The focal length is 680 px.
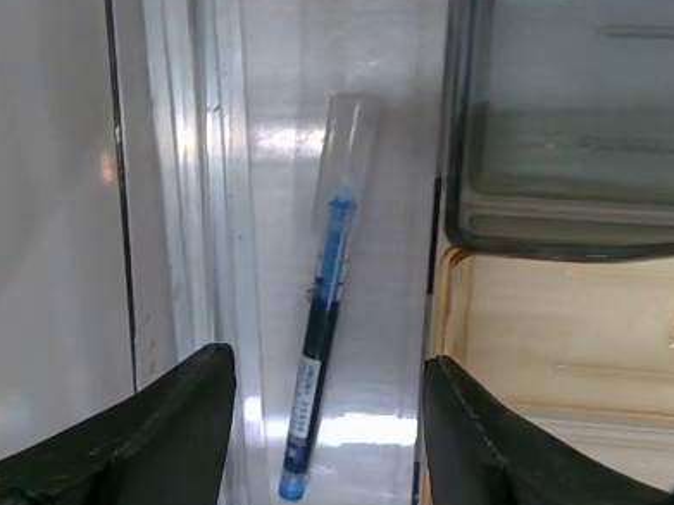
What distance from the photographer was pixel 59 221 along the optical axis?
237mm

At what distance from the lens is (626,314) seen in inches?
8.39

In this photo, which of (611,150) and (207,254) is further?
(207,254)

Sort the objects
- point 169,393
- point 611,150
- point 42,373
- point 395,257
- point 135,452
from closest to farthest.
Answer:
1. point 135,452
2. point 169,393
3. point 611,150
4. point 395,257
5. point 42,373

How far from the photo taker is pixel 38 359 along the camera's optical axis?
0.25 metres

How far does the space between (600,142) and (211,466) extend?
14.5 cm

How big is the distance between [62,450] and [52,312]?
17.3 cm

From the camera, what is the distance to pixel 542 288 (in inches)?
8.48

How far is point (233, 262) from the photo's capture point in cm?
23.0

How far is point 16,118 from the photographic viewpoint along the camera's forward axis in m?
0.23

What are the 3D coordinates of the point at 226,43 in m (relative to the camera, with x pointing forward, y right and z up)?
(0.213, -0.034, 0.064)

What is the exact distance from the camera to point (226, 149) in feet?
0.73

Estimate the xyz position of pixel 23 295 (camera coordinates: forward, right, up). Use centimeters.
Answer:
(24.7, -11.4, -1.6)

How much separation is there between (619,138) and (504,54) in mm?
42

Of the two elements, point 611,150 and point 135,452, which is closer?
point 135,452

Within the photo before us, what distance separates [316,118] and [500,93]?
0.06 m

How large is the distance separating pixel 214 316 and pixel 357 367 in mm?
53

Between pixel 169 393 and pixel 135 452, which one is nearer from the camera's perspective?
pixel 135 452

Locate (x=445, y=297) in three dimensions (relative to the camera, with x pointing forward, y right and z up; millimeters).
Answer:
(161, 26, -11)

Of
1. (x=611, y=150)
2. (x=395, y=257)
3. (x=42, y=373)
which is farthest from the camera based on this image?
(x=42, y=373)

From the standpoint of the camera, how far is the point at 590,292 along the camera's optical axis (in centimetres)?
21.3

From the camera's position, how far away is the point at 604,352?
0.22m

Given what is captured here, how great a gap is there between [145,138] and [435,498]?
0.16 meters
